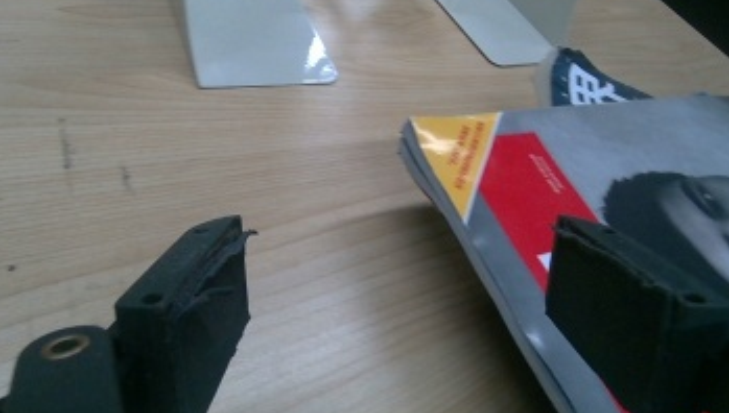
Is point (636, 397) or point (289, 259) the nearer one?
point (636, 397)

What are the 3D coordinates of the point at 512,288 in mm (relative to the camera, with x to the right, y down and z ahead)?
(51, 29, 158)

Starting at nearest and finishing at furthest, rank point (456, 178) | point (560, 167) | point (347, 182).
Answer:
point (456, 178) → point (560, 167) → point (347, 182)

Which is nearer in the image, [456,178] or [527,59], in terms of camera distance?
[456,178]

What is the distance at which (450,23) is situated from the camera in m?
0.364

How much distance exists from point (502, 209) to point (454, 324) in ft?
0.195

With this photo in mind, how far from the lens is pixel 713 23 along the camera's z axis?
3.189 ft

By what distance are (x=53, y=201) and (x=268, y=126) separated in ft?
0.342

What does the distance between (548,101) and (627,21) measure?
333 mm

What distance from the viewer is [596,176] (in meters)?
0.212

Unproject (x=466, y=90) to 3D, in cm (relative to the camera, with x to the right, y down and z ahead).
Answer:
(7.1, -8.0, 31.8)

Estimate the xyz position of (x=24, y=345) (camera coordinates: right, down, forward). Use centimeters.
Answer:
(-11.4, 4.6, 14.6)

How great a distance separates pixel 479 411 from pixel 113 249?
16.1 centimetres

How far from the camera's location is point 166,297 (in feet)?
0.211

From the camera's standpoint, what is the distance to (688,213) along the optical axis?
21.5 cm

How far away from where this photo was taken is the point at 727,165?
0.812ft

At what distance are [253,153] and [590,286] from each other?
17.5 cm

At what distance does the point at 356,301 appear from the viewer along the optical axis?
19.6 cm

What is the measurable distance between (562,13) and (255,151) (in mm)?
298

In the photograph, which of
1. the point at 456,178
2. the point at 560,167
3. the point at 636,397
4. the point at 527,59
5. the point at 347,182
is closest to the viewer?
the point at 636,397

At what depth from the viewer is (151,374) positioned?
6.4cm

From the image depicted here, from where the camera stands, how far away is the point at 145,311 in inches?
2.44
